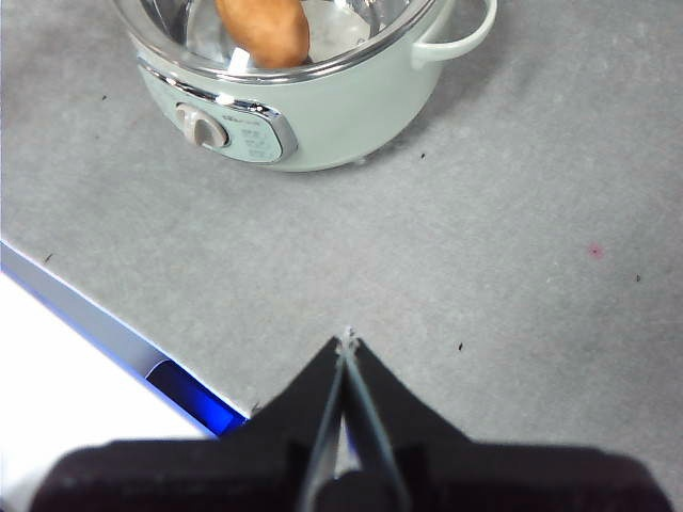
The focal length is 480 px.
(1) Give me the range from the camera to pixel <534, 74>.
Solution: ~433 millimeters
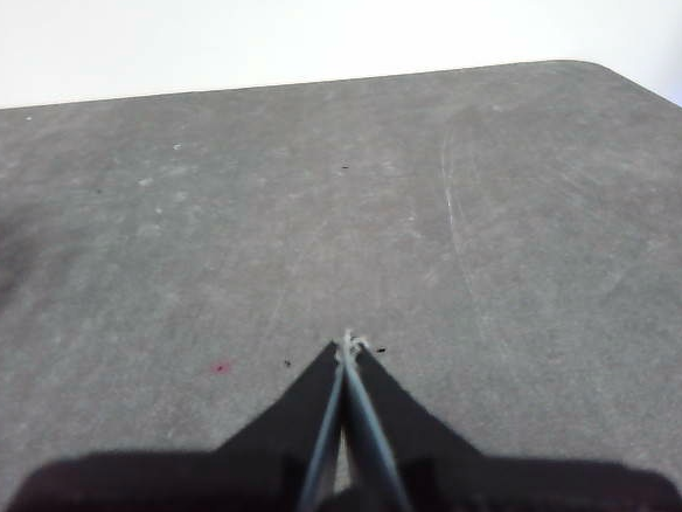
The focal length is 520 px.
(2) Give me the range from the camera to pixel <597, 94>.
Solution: ~614 millimeters
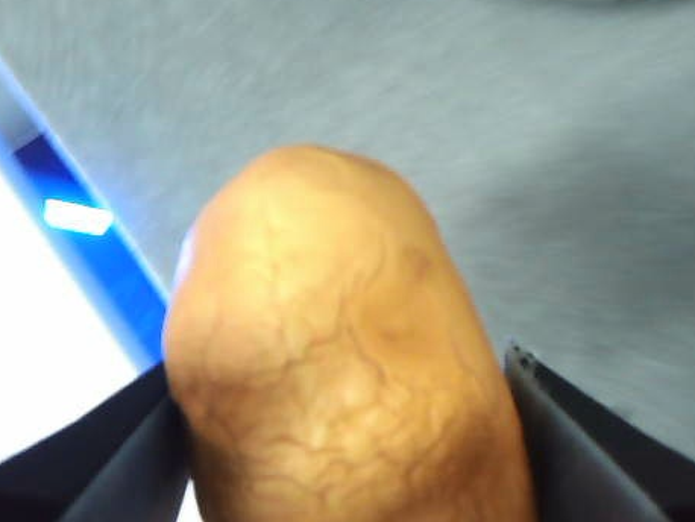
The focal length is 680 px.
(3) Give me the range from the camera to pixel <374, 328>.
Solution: ~96 millimeters
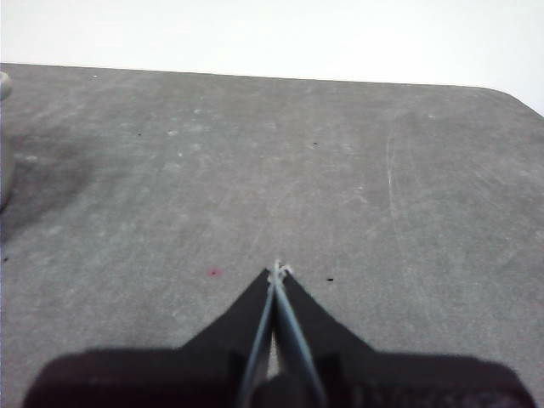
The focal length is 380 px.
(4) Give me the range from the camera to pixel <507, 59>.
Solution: ~693 millimeters
